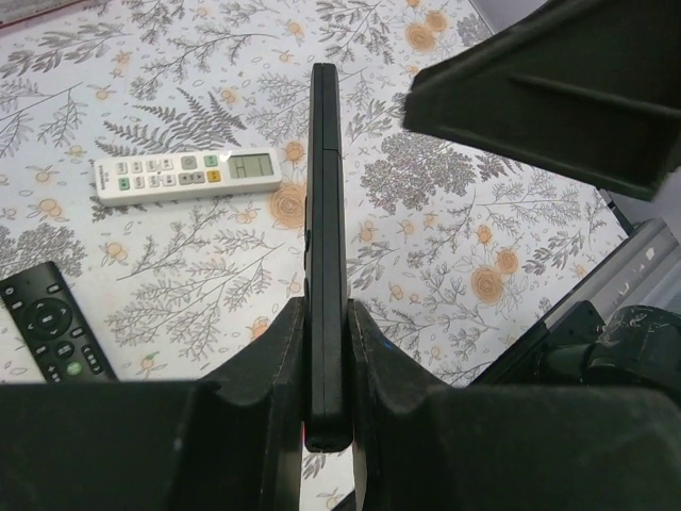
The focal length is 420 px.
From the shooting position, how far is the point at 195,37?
400 mm

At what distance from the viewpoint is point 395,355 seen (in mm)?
94

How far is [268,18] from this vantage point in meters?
0.433

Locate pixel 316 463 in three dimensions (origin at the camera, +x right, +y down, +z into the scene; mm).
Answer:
(-13, 166, 338)

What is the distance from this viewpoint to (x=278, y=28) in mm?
433

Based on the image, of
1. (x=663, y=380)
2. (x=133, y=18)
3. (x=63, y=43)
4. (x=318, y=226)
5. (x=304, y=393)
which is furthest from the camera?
(x=133, y=18)

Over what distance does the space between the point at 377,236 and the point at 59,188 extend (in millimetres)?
275

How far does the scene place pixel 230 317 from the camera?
34.5 cm

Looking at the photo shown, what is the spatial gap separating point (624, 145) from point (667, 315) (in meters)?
0.277

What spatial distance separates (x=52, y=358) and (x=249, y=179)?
0.652 ft

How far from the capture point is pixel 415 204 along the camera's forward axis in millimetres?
433

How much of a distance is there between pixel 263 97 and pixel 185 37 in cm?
9.1

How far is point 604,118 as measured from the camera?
0.126m

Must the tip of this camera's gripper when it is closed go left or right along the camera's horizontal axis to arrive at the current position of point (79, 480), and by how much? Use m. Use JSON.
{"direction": "left", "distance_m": 0.017}

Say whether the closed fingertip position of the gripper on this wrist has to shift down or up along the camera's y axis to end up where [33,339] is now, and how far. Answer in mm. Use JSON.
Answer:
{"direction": "down", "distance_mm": 37}

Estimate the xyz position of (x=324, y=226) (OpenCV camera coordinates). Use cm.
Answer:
(-0.3, -1.0, 13.0)

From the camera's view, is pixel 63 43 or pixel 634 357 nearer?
pixel 634 357

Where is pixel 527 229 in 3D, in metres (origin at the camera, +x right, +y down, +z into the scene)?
(0.222, -0.034, 0.473)

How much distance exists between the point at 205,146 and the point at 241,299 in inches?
5.62

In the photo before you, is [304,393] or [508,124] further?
[508,124]

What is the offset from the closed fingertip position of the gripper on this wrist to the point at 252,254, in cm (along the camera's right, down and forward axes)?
(-6.8, -2.2, 21.5)

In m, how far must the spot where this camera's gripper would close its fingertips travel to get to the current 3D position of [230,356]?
0.213

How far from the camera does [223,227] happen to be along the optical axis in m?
0.362

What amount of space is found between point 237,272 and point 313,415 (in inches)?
10.58

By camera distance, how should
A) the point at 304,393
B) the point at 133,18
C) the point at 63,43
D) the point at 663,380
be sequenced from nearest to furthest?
the point at 304,393 → the point at 663,380 → the point at 63,43 → the point at 133,18

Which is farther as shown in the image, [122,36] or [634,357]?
[122,36]

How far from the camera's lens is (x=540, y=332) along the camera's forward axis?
0.444m
